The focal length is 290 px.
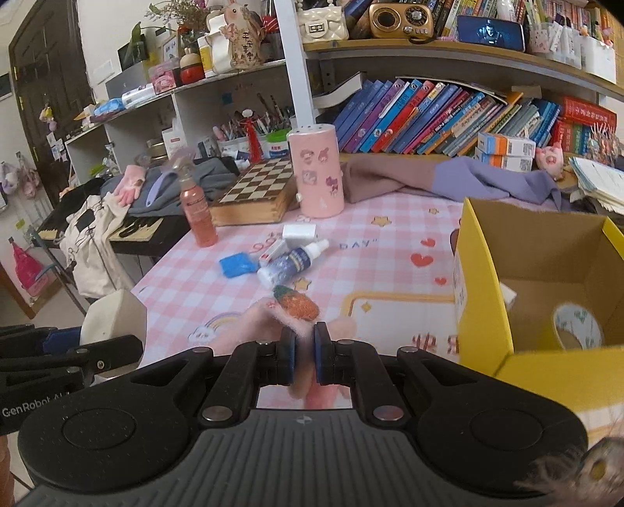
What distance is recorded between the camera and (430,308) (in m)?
0.331

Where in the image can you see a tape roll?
(577, 326)

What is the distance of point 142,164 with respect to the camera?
102.4 cm

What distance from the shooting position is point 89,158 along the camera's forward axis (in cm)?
110.5

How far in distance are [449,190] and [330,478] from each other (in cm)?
59.7

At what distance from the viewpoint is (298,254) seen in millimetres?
408

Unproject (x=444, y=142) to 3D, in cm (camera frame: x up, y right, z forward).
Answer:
(29.4, 35.8, 62.5)

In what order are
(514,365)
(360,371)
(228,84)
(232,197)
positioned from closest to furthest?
1. (360,371)
2. (514,365)
3. (232,197)
4. (228,84)

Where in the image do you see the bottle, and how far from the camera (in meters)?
[291, 263], 0.401 meters

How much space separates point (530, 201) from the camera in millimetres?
494

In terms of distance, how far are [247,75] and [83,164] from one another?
0.933 m

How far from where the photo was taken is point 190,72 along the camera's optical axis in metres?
0.655

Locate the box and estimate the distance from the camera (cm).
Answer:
[503,249], 31.5 cm

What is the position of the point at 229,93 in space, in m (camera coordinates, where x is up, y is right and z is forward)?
(0.605, -0.262, 0.912)

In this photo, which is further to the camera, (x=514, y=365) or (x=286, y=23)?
(x=286, y=23)

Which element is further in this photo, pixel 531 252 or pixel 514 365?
pixel 531 252

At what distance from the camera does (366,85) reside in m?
0.604

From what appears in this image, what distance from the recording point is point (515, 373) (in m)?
0.148

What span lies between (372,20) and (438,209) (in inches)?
16.74

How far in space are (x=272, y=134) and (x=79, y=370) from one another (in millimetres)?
775
